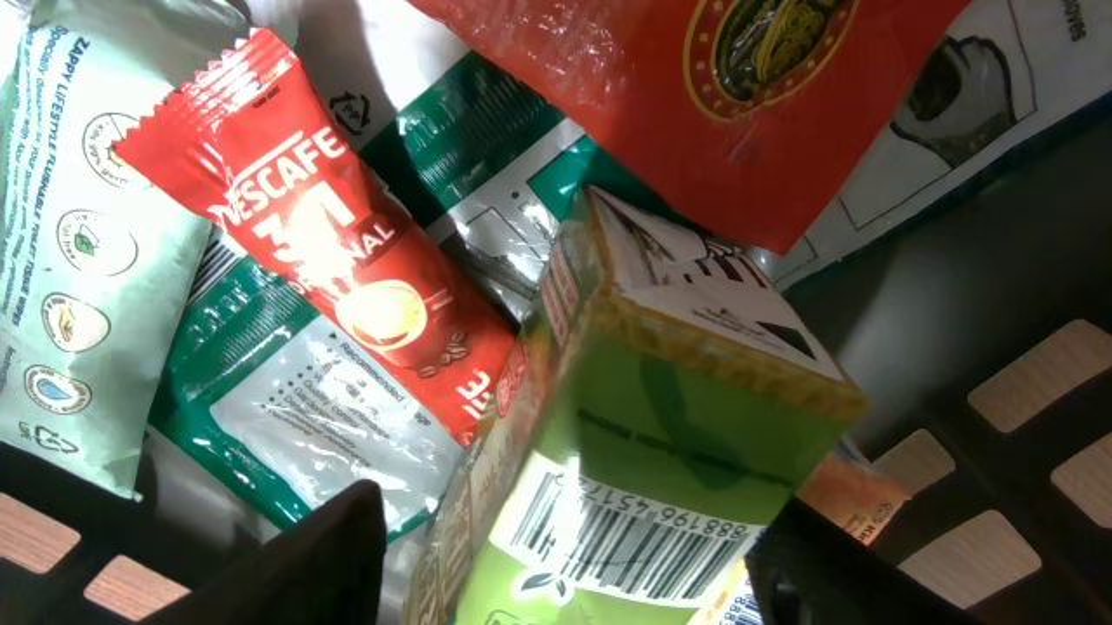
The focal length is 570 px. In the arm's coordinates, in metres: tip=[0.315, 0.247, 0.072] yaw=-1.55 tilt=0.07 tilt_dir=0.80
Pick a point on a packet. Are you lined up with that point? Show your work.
Packet: pixel (101, 245)
Going straight down, the gripper lands at: (554, 512)
Error right in the picture ≈ -0.087 m
Error up in the picture ≈ 0.037 m
Picture right, in the arm's axes = (cos(yaw), sin(yaw)) = (cos(-1.55), sin(-1.55)) = (0.021, -1.000)
Picture up, in the arm's axes = (-sin(yaw), cos(yaw)) = (1.000, 0.021)
Move = error right * picture right + error up * picture up = -0.087 * (0.021, -1.000) + 0.037 * (1.000, 0.021) = (0.035, 0.088) m
Target = tip + move = (0.315, 0.247) + (0.035, 0.088) = (0.350, 0.335) m
Length of the move = sqrt(0.035^2 + 0.088^2) = 0.095 m
Lined up (within 0.02 m)? 0.095 >= 0.02, so no
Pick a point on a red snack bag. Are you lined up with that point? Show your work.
Red snack bag: pixel (237, 146)
Going straight down, the gripper lands at: (554, 512)
Error right in the picture ≈ -0.055 m
Error up in the picture ≈ 0.056 m
Picture right, in the arm's axes = (cos(yaw), sin(yaw)) = (cos(-1.55), sin(-1.55)) = (0.021, -1.000)
Picture up, in the arm's axes = (-sin(yaw), cos(yaw)) = (1.000, 0.021)
Move = error right * picture right + error up * picture up = -0.055 * (0.021, -1.000) + 0.056 * (1.000, 0.021) = (0.055, 0.056) m
Target = tip + move = (0.315, 0.247) + (0.055, 0.056) = (0.370, 0.303) m
Length of the move = sqrt(0.055^2 + 0.056^2) = 0.078 m
Lined up (within 0.02 m)? 0.078 >= 0.02, so no
